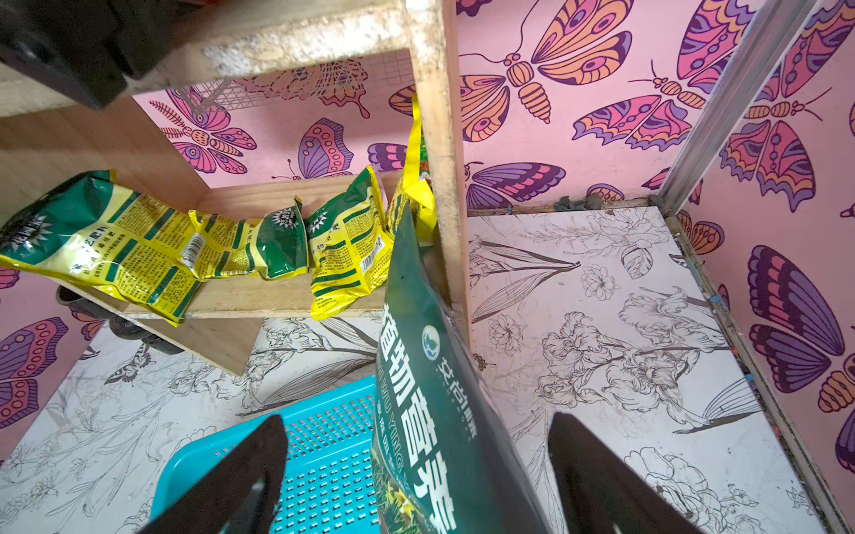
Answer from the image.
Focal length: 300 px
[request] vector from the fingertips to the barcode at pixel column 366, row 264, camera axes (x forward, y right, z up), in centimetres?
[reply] (18.5, -5.0, 4.9)
